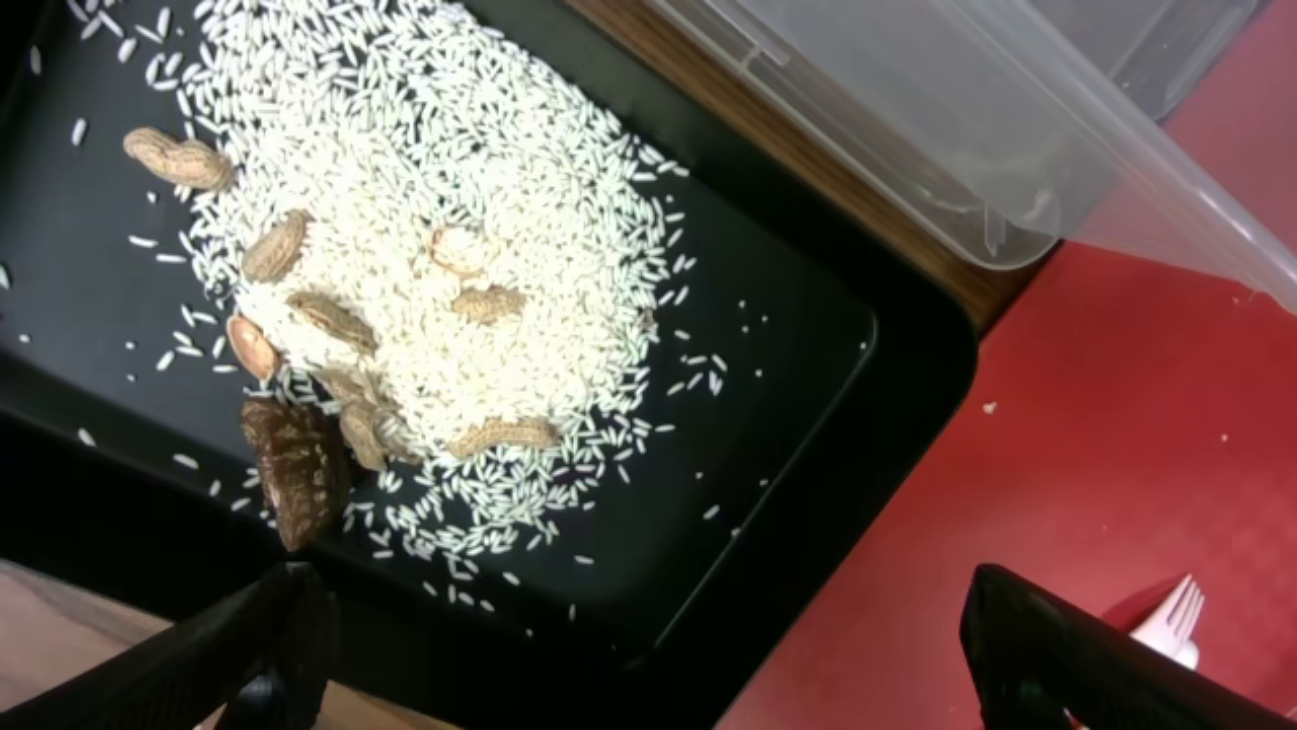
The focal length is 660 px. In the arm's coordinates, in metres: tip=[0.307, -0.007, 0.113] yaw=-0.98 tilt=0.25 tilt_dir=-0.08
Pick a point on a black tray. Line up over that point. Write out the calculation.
Black tray: at (821, 428)
Where the gripper would land: (587, 377)
Error right in the image ~ 0.082 m
Error up in the image ~ -0.021 m
Image right, in the arm's axes = (cos(yaw), sin(yaw)) = (cos(-0.98), sin(-0.98)) = (0.557, -0.830)
Image up, in the arm's axes = (-sin(yaw), cos(yaw)) = (0.830, 0.557)
Move = error right * image right + error up * image up = 0.082 * (0.557, -0.830) + (-0.021) * (0.830, 0.557) = (0.028, -0.080) m
Target = tip + move = (0.307, -0.007) + (0.028, -0.080) = (0.335, -0.087) m
Length of the move = sqrt(0.028**2 + (-0.080)**2) = 0.085 m
Lined up before moving (within 0.02 m)? 0.085 >= 0.02, so no
